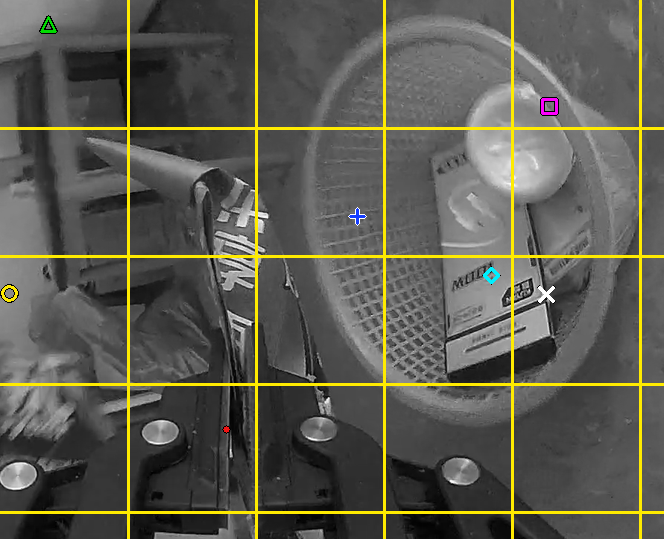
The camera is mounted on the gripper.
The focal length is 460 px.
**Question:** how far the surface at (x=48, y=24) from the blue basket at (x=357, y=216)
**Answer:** Approximately 124.4 cm.

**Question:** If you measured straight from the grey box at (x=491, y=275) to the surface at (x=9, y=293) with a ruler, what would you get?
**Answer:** Approximately 220.7 cm.

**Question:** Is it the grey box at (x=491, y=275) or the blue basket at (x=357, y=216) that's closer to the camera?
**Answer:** The grey box.

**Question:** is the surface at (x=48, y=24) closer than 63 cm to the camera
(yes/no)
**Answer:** No.

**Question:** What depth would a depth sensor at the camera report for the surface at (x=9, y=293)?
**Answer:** Approximately 179.4 cm.

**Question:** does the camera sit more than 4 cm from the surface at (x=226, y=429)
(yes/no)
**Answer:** Yes.

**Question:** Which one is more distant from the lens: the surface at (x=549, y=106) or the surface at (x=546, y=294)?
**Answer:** The surface at (x=546, y=294).

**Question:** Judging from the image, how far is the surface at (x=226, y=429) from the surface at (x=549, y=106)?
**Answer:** Approximately 19.8 cm.

